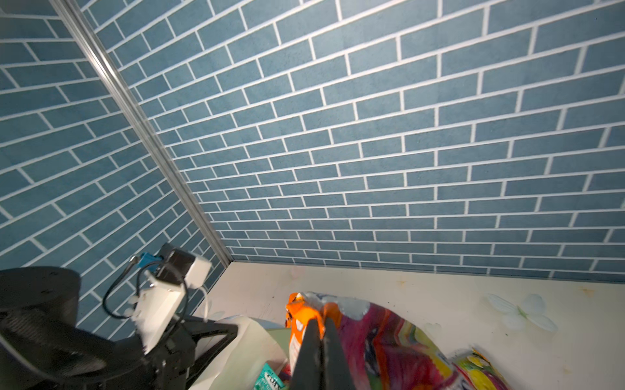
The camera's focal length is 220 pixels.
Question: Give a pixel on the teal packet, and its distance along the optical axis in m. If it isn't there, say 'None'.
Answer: (267, 378), 0.30 m

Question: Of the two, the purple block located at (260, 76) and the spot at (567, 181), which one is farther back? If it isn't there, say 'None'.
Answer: None

